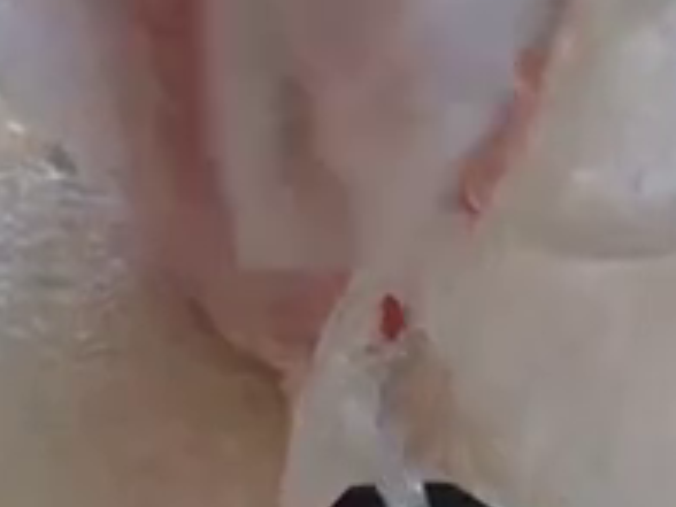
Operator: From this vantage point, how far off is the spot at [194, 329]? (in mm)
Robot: 212 mm
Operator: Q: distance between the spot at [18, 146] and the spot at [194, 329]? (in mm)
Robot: 70 mm
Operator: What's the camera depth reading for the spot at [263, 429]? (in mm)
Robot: 196 mm
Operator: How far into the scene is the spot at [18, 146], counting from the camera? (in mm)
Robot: 250 mm
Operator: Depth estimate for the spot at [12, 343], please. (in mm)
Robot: 210 mm
